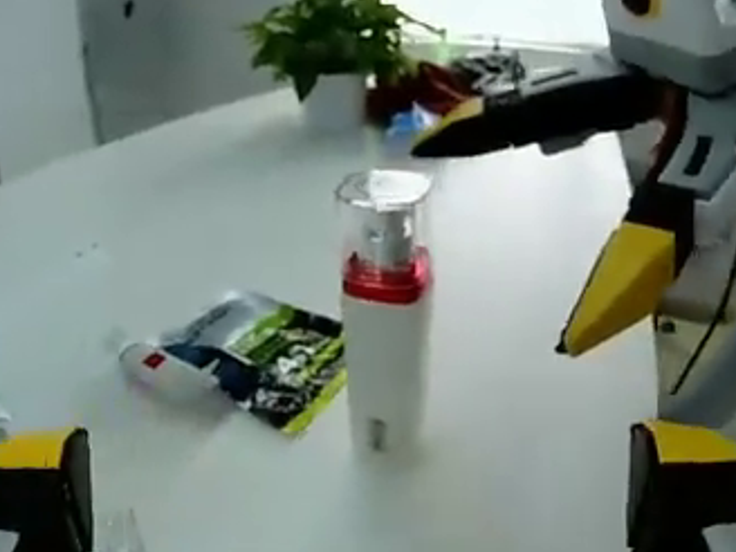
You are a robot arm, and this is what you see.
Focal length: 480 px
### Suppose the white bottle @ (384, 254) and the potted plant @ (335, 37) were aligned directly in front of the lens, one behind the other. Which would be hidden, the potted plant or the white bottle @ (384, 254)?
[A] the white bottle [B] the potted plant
[B] the potted plant

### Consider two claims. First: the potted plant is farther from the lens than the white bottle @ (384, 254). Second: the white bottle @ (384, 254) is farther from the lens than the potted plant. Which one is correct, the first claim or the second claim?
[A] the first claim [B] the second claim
[A] the first claim

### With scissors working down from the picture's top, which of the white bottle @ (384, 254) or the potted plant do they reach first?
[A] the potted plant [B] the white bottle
[A] the potted plant

